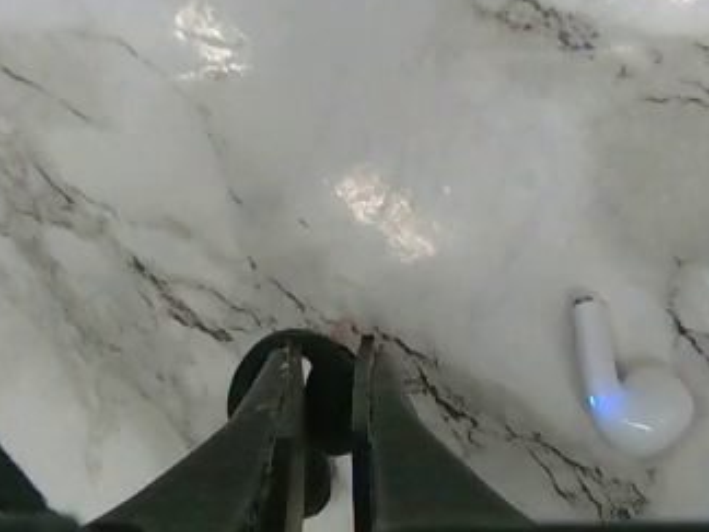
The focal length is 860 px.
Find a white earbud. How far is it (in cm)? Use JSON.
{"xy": [644, 410], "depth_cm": 16.1}
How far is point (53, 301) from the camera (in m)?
0.21
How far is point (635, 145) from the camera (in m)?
0.17
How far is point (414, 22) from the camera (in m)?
0.17
